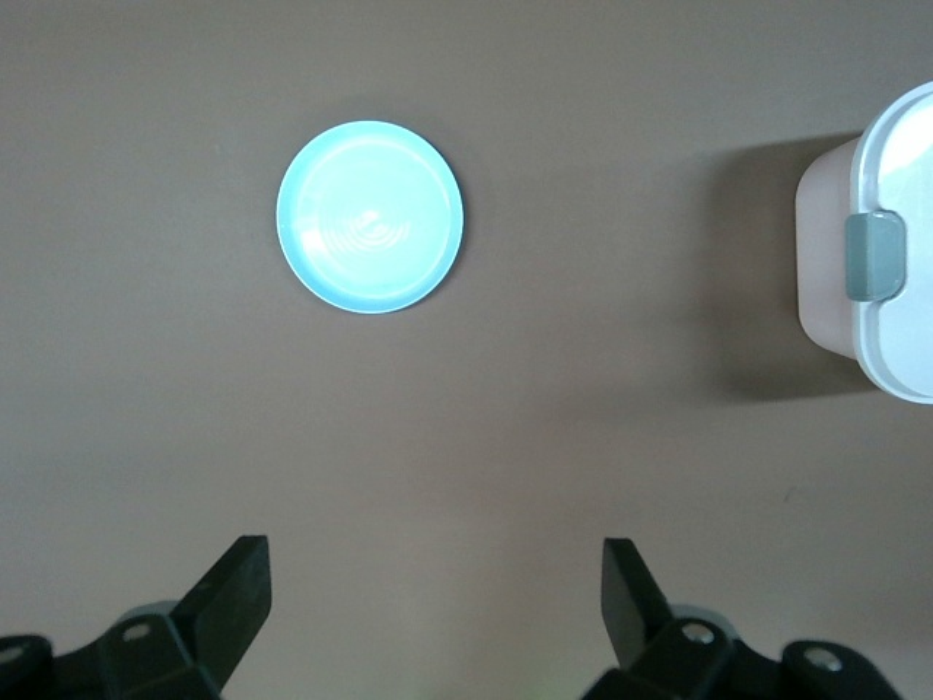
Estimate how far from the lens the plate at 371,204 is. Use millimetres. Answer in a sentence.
The plate at 371,204 is at a depth of 565 millimetres.
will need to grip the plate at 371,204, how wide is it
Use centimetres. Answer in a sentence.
The true width of the plate at 371,204 is 18.4 centimetres.
